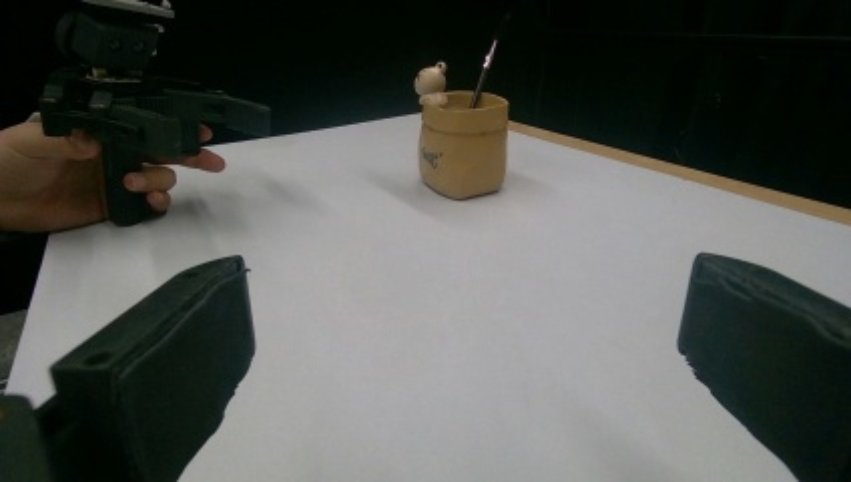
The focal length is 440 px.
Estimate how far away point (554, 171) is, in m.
0.442
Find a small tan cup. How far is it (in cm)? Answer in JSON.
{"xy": [462, 131], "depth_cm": 34.8}
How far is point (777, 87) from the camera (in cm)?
150.5
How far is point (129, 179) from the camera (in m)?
0.325
